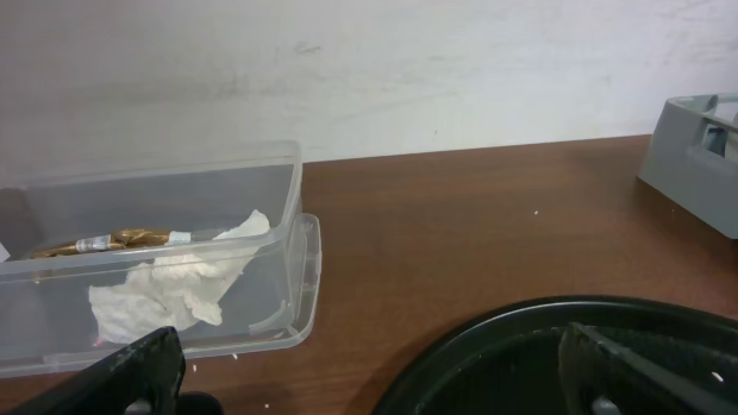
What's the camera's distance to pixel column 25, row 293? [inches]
approximately 10.6 in
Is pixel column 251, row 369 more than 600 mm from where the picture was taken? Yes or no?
no
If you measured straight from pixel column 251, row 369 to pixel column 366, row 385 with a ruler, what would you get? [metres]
approximately 0.089 m
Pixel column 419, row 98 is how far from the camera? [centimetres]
approximately 59.4 cm
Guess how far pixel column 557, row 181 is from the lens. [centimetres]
approximately 51.6 cm
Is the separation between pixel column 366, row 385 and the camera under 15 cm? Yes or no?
no
